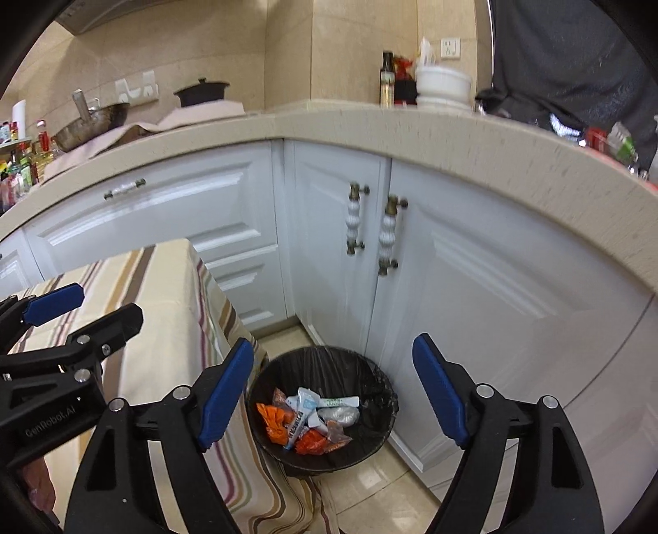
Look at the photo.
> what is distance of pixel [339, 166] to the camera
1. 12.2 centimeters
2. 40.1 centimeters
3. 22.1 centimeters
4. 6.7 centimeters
2
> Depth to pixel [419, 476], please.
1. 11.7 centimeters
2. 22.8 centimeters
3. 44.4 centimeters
3
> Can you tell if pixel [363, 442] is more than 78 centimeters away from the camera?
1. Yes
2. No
2
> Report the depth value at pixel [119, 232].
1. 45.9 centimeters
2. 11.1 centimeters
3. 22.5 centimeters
1
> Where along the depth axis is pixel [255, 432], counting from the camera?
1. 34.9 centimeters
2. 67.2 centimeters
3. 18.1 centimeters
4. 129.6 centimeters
1
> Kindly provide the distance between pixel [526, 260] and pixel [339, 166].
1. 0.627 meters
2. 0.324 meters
2
